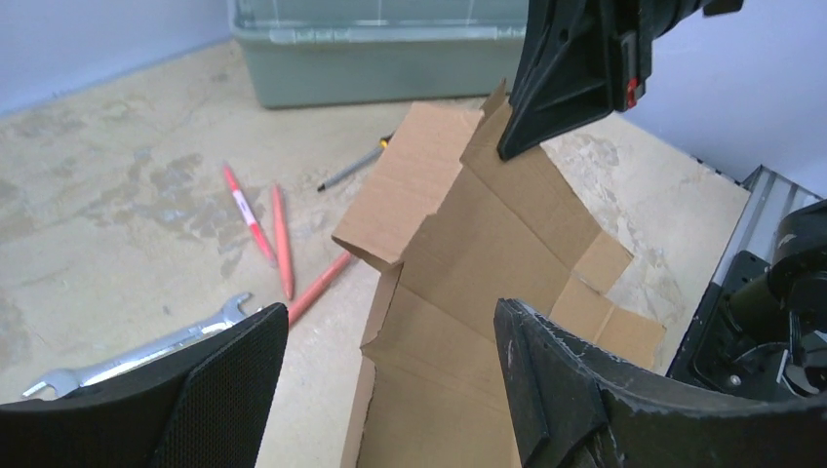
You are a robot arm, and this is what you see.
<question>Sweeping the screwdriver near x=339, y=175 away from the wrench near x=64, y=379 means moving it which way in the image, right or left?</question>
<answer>right</answer>
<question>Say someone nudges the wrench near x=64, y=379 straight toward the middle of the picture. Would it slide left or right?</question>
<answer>right</answer>
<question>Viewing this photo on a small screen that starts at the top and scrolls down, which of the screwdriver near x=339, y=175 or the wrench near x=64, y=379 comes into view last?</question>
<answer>the wrench</answer>
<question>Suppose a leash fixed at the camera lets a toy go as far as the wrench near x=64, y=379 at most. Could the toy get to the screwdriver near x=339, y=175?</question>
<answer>no</answer>
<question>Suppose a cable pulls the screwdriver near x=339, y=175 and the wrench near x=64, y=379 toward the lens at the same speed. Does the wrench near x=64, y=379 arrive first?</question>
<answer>yes</answer>
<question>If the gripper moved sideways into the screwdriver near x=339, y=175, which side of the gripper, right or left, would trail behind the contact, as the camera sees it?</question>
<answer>right</answer>
